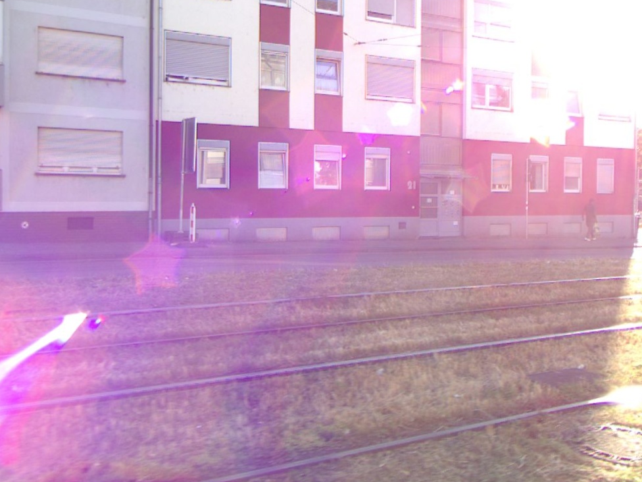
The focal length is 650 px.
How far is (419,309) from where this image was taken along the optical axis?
7.91 metres

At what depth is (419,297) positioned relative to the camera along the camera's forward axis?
8.66 m

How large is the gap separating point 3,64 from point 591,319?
16117 mm

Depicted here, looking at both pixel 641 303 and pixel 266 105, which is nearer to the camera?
pixel 641 303

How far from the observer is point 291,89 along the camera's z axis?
72.0 feet

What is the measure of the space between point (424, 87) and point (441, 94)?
1430 millimetres

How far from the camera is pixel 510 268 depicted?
40.0 feet

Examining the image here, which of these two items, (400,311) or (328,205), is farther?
(328,205)

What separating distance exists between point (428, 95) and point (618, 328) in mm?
19334

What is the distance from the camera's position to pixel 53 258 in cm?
1388

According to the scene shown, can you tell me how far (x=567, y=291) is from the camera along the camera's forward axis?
384 inches

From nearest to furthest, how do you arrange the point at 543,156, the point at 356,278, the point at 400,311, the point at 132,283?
the point at 400,311, the point at 132,283, the point at 356,278, the point at 543,156

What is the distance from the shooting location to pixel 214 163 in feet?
70.1

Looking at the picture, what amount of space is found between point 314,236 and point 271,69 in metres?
5.66

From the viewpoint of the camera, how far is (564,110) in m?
29.0

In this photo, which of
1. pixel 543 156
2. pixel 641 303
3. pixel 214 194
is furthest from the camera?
pixel 543 156

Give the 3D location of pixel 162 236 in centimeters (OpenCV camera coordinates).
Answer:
(-484, -12, 1945)

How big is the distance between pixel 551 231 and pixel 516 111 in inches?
204

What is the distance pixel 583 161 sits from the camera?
29783 millimetres

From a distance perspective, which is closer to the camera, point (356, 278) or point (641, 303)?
point (641, 303)

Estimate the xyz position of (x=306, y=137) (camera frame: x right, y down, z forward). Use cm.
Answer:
(-53, -346, 2239)

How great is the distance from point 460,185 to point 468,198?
67cm

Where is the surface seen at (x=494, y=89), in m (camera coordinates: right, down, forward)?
(7.12, -6.00, 26.97)
